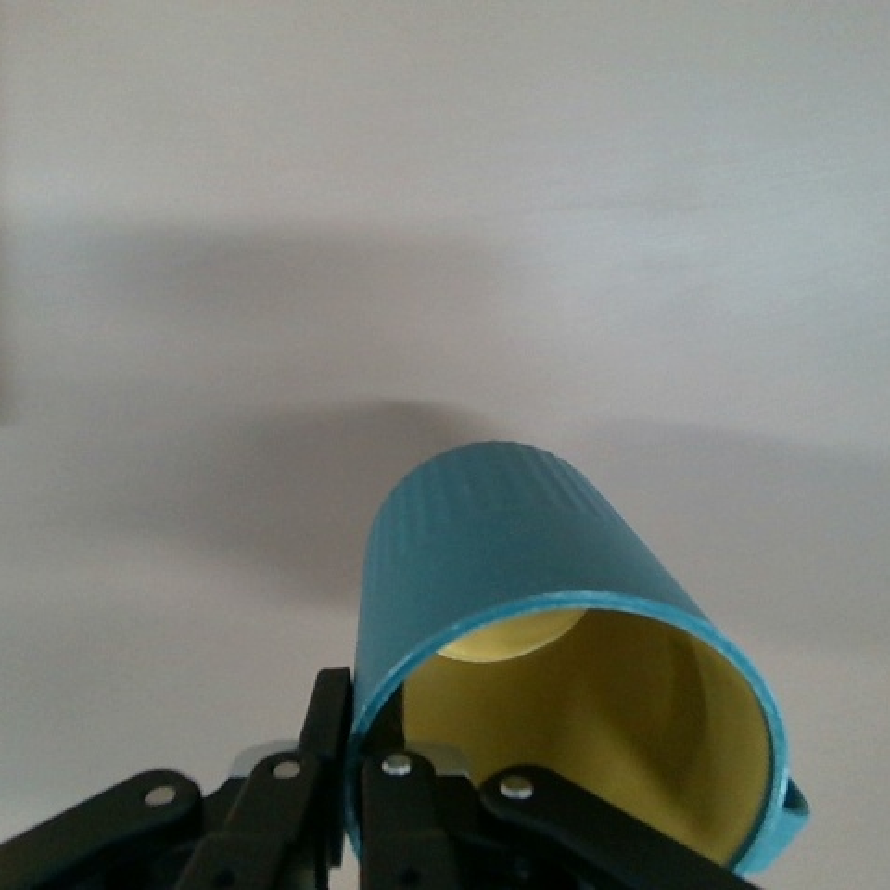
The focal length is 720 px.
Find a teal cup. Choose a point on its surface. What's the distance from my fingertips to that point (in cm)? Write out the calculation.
Where the fingertips would meet: pixel (359, 709), depth ≈ 16.4 cm
Teal cup: pixel (533, 635), depth ≈ 23.1 cm
Forward = object depth - fingertip depth = 23.1 - 16.4 = 6.7 cm
Right of the fingertips ≈ 5.1 cm
Down from the fingertips ≈ 0.0 cm
Straight-line distance = sqrt(forward^2 + right^2 + down^2) = sqrt(6.7^2 + 5.1^2 + 0.0^2) = 8.4 cm
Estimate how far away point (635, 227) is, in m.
0.271
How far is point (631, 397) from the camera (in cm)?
28.7
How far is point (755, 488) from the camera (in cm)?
29.2
